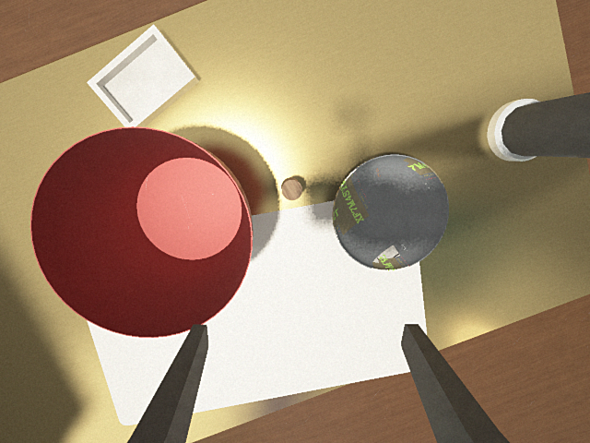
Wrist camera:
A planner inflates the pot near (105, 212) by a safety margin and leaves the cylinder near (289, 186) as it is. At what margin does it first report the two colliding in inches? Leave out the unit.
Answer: 2.0
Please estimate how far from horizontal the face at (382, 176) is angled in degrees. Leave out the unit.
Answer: 27
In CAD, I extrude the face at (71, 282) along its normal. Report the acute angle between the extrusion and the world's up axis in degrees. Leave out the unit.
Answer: 86
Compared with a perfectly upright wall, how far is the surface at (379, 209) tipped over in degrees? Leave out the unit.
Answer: 90
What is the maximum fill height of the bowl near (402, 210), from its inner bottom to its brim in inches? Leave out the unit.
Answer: 1.7
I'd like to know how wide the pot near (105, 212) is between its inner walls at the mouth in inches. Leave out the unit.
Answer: 8.3
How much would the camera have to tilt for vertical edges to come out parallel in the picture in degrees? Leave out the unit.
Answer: 79
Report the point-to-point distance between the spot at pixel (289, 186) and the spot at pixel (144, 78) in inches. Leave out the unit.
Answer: 9.9
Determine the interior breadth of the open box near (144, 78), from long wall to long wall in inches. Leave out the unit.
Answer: 2.5
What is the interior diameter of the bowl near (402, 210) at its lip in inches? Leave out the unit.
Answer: 6.5
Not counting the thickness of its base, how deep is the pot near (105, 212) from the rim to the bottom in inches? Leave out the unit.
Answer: 7.0
